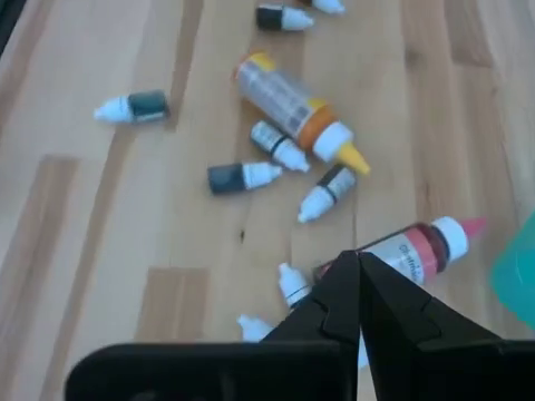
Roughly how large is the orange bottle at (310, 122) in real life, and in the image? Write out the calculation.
Actual size ≈ 11.8 cm
Edges: (243, 60), (366, 173)
Size in the image = √((366 − 243)² + (173 − 60)²) = 167 px
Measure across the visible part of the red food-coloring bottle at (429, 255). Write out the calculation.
Actual size ≈ 3.3 cm
Edges: (415, 223), (438, 273)
Size in the image = √((438 − 415)² + (273 − 223)²) = 55 px
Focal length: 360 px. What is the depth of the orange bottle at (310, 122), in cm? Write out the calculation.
Distance from the camera = focal length × actual size / size in the image = 360 × 11.8 / 167 = 25.4 cm
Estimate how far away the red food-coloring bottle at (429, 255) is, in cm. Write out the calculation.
Distance from the camera = focal length × actual size / size in the image = 360 × 3.3 / 55 = 21.6 cm
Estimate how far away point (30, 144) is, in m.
0.252
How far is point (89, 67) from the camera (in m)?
0.280
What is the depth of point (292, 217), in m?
0.251
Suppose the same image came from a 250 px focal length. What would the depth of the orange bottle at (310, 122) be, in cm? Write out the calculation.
Distance from the camera = focal length × actual size / size in the image = 250 × 11.8 / 167 = 17.7 cm
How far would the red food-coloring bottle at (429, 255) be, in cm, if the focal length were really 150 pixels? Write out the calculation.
Distance from the camera = focal length × actual size / size in the image = 150 × 3.3 / 55 = 9.0 cm
